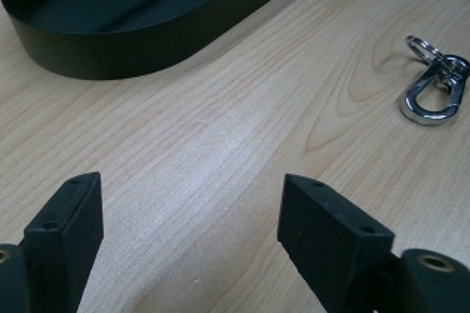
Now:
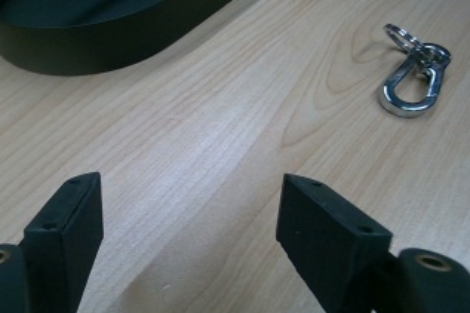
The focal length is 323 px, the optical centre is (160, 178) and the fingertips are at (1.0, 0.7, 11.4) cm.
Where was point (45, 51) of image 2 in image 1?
[77, 55]
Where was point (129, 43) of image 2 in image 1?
[157, 50]
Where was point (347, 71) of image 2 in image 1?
[369, 81]
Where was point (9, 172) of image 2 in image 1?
[43, 170]
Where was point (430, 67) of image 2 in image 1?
[452, 78]
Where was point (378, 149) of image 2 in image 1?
[401, 155]
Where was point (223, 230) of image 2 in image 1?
[250, 229]
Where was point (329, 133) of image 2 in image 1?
[352, 139]
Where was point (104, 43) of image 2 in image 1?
[133, 50]
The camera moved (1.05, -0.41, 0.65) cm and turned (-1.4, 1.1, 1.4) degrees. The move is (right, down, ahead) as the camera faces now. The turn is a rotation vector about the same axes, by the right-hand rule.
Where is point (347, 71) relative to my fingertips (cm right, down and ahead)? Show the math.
In image 1: (369, 81)
Lens distortion: small
Without the rotation = (369, 81) rotated by (1.4, -1.1, -1.4) degrees = (359, 69)
Disparity in x = 359 − 347 = 12 px
Pixels from centre = 359 − 160 = 199 px
Depth = (focal length × move right − pixels from centre × move ahead) / disparity = (323 × 1.05 − 199 × 0.65) / 12 = (339.15 − 129.35) / 12 = 209.8 / 12 = 17.5 cm
Right of the camera ≈ 10.3 cm
Down from the camera ≈ -5.8 cm
From the fingertips = (right, down, depth) − fingertips = (10.3, -5.8, 17.5) − (1.0, 0.7, 11.4) = (9.3, -6.5, 6.1) cm
Between the fingers? no
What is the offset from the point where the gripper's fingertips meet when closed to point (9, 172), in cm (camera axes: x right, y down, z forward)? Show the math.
In image 1: (43, 170)
Lens distortion: small
Without the rotation = (43, 170) rotated by (1.4, -1.1, -1.4) degrees = (36, 165)
Disparity in x = 36 − 9 = 27 px
Pixels from centre = 36 − 160 = -124 px
Depth = (focal length × move right − pixels from centre × move ahead) / disparity = (323 × 1.05 − (-124) × 0.65) / 27 = (339.15 − (-80.6)) / 27 = 419.75 / 27 = 15.5 cm
Right of the camera = (x − centre x) × depth / focal length = (9 − 160) × 15.5 / 323 = -7.2 cm
Down from the camera = (y − centre y) × depth / focal length = (172 − 178) × 15.5 / 323 = -0.3 cm
From the fingertips = (right, down, depth) − fingertips = (-7.2, -0.3, 15.5) − (1.0, 0.7, 11.4) = (-8.2, -1.0, 4.1) cm
Between the fingers? no
